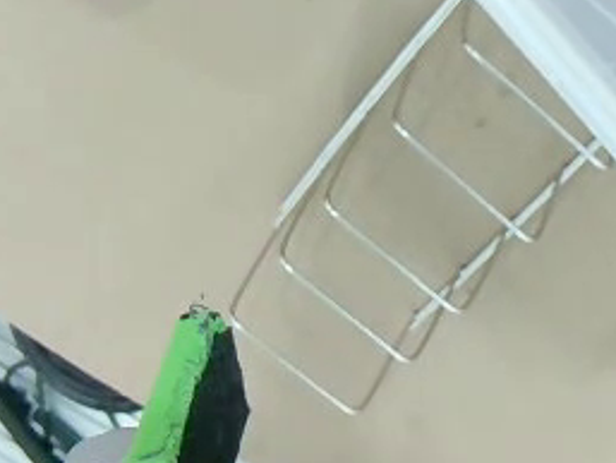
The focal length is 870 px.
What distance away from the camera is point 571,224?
39.5 cm

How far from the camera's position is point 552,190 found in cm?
39.0

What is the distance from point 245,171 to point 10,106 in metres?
0.150

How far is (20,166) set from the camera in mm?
493

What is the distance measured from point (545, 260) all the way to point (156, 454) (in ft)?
1.064

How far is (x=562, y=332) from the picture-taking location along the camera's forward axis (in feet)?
1.372

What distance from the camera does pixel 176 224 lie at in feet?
1.541

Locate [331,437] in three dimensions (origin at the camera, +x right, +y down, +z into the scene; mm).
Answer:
(11, 117, 488)

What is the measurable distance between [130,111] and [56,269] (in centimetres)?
11.8

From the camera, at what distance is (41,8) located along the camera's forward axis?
0.449 metres

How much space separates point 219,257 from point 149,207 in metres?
0.047

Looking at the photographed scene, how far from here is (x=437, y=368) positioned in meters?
0.449

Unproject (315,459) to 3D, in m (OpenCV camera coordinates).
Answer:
(0.001, 0.133, 0.498)

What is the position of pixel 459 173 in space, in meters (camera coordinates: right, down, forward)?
(0.071, -0.027, 0.404)

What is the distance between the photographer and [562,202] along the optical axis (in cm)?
39.2

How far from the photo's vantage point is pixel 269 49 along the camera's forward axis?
414 millimetres
